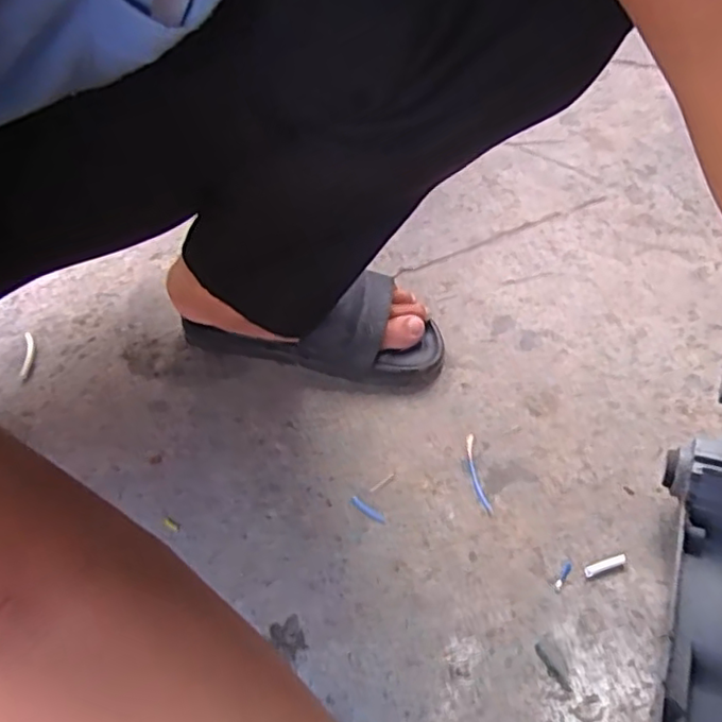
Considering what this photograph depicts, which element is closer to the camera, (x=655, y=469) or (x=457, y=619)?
(x=457, y=619)

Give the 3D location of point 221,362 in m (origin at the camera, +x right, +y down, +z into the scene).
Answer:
(-0.142, 0.002, 0.673)

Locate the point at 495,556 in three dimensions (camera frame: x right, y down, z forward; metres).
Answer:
(0.106, 0.154, 0.519)

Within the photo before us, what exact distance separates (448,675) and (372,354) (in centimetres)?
27.5

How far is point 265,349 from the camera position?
0.67m

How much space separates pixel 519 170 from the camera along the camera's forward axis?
843 mm

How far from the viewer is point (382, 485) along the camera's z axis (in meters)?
0.56

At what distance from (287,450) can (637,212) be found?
0.51 meters

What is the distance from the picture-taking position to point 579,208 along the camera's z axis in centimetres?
79.1

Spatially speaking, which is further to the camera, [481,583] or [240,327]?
[240,327]

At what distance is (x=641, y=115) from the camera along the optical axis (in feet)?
3.03

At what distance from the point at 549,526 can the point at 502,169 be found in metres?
0.49

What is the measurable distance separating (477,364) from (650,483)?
0.612 ft

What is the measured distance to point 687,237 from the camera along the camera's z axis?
0.75 metres

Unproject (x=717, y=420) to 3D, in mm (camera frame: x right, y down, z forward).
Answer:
(316, 53, 586)

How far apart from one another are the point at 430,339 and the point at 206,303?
215 millimetres

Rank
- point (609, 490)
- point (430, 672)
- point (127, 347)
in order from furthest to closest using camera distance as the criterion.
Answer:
point (127, 347) → point (609, 490) → point (430, 672)

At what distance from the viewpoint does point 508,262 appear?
2.401ft

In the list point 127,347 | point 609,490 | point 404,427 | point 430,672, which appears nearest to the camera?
point 430,672

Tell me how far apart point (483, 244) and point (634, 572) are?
395mm

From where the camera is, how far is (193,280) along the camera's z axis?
0.59 meters

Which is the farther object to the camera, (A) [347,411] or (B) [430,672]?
(A) [347,411]

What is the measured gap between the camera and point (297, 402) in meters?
0.62
